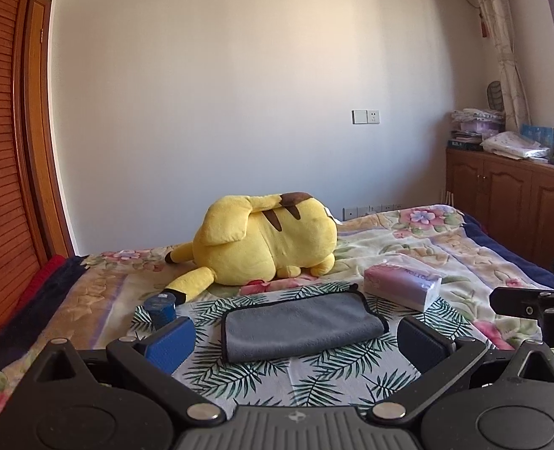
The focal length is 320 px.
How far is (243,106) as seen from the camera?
166.0cm

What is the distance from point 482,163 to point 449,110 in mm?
490

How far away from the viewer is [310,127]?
1734mm

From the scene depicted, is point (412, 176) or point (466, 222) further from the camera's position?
point (412, 176)

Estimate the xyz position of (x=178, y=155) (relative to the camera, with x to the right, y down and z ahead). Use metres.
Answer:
(-0.564, -0.396, 1.699)

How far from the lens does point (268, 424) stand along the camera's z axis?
5.4cm

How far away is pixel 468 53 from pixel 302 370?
2249mm

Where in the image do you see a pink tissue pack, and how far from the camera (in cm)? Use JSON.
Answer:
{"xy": [401, 286], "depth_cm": 59.1}

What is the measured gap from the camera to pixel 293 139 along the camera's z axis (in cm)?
174.4

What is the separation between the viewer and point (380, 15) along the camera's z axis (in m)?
1.551

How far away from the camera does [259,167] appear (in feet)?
5.814

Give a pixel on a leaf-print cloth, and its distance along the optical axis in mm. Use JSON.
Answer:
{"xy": [254, 376], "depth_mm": 451}

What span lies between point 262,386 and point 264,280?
0.382 m

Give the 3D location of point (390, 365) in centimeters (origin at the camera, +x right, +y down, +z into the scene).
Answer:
(17.8, 22.2, 43.8)

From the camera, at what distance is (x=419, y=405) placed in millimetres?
57

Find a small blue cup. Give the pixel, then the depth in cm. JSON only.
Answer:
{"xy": [161, 307], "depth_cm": 56.1}

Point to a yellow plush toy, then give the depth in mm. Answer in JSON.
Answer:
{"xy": [262, 246], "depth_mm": 791}

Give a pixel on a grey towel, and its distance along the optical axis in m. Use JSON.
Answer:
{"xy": [302, 326], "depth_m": 0.559}

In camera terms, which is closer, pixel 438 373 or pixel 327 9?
pixel 438 373

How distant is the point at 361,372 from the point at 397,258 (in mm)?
291

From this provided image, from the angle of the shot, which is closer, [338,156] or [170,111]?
[170,111]

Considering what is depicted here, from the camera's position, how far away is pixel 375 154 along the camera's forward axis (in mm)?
1808
